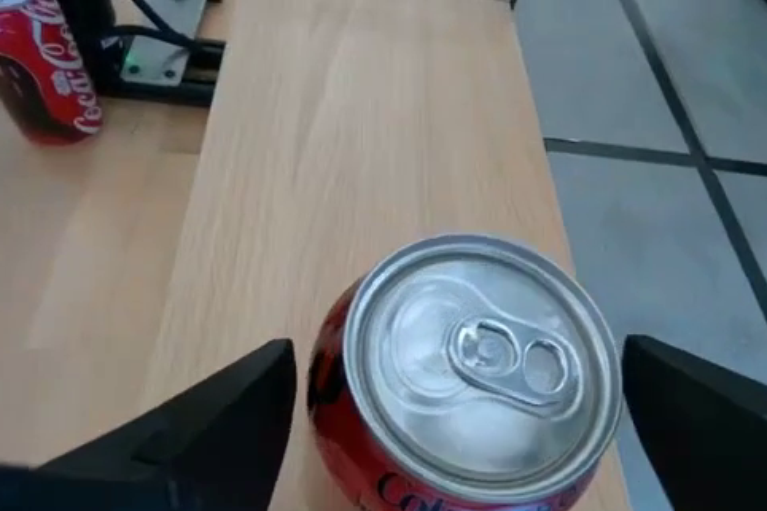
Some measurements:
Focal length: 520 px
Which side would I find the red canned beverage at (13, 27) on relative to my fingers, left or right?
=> Left.
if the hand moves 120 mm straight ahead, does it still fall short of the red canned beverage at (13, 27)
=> Yes.
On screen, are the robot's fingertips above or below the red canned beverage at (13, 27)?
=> Below.
